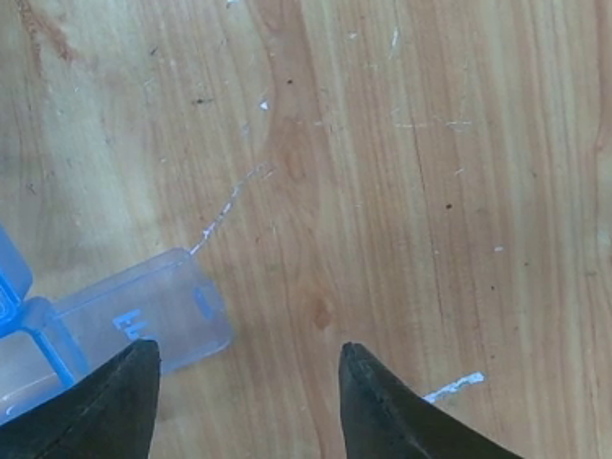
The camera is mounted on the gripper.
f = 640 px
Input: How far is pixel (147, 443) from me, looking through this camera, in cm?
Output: 13.1 cm or so.
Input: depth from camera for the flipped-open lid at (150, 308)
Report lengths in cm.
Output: Roughly 16.7 cm from the viewpoint.
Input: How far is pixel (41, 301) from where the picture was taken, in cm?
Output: That's 15.1 cm.
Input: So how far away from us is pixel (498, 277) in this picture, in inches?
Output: Somewhere near 7.7 in.
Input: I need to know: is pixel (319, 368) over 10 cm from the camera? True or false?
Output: True
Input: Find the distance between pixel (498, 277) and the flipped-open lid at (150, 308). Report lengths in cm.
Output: About 10.4 cm.
